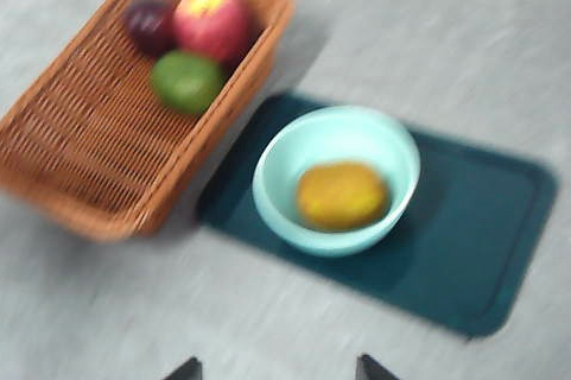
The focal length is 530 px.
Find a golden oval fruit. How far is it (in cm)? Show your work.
Location: (341, 195)
Opposite edges: (296, 197), (388, 197)
Apparent size = 388 − 296 = 92 px
Real size ≈ 7.1 cm
Distance = focal length × real size / apparent size = 530 × 7.1 / 92 = 40.9 cm
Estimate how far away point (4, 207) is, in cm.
51.9
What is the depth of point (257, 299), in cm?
42.6
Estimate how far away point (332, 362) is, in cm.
39.1
